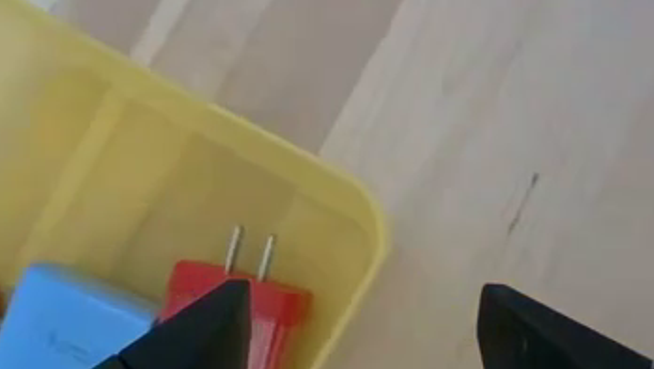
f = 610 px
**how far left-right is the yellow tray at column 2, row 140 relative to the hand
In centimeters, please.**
My estimate is 14.2 centimeters to the left.

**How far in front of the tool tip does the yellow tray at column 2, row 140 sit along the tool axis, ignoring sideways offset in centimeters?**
Around 15.8 centimeters forward.

